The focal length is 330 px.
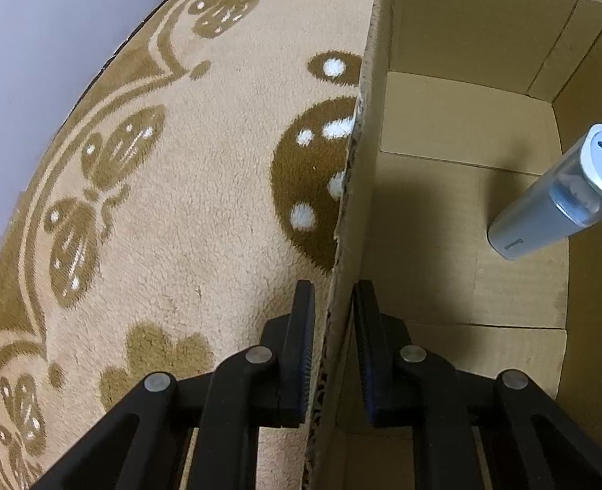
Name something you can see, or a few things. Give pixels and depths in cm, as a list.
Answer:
- beige patterned carpet (177, 177): 23.0 cm

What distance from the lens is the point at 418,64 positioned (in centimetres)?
19.1

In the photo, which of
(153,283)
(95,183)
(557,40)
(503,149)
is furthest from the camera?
(95,183)

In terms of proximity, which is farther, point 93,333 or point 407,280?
point 93,333

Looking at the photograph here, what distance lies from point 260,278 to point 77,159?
245 mm

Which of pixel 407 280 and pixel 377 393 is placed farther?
pixel 407 280

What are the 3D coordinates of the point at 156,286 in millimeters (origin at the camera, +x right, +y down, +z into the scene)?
(-99, 30, 212)

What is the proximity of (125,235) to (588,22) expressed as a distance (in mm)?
343

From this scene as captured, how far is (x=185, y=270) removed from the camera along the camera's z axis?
0.687 ft

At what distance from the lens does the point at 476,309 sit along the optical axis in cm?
16.3

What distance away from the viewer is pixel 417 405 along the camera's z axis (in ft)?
0.22

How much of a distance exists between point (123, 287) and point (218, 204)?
9.7 cm

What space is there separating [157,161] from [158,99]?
74mm

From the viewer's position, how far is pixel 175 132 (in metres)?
0.24

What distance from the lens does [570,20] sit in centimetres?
10.5

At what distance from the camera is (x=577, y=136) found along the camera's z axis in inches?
5.92

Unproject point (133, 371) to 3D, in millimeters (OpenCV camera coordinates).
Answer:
(-118, 91, 200)

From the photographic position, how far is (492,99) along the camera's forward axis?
18.7 cm
